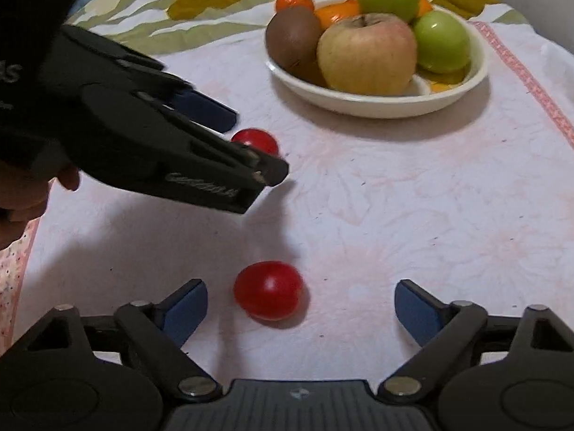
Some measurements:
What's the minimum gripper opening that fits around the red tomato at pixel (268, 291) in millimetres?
35 millimetres

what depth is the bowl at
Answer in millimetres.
211 millimetres

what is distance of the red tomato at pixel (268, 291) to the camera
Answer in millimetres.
162 millimetres

